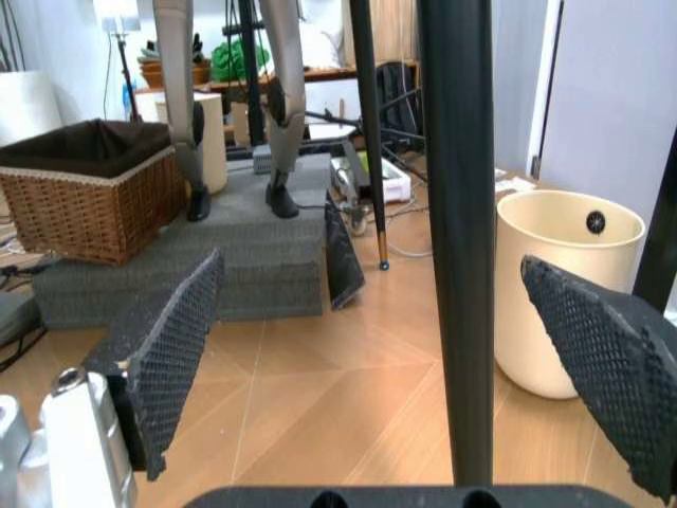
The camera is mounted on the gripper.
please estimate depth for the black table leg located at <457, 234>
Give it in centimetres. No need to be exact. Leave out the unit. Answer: 25
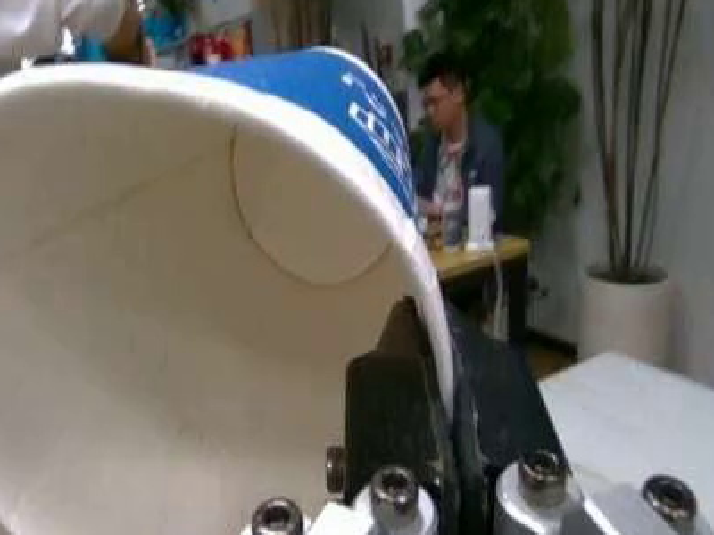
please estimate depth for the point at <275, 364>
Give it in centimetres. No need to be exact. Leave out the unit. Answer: 18
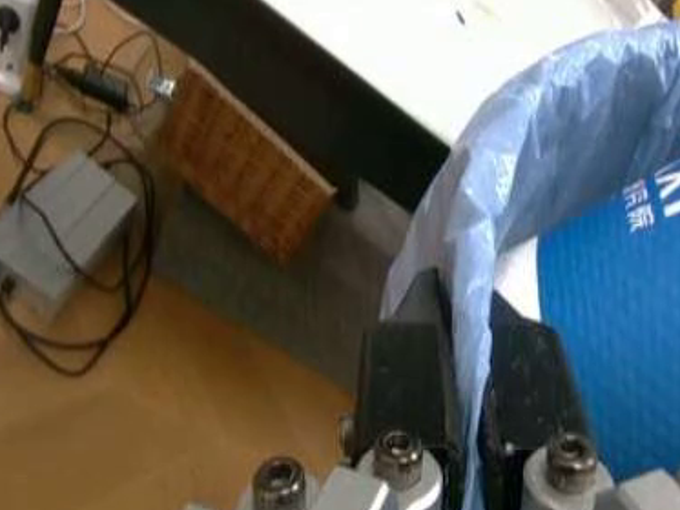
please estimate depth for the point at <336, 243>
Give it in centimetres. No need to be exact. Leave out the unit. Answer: 127
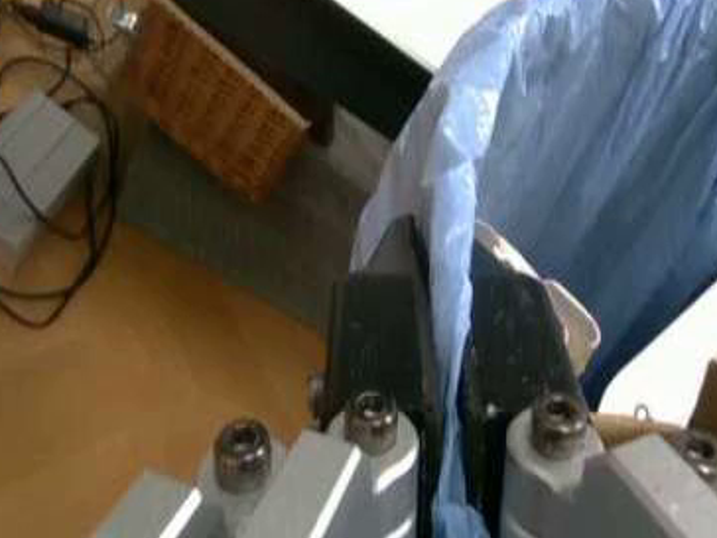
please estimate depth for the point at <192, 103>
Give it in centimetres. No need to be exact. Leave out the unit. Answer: 106
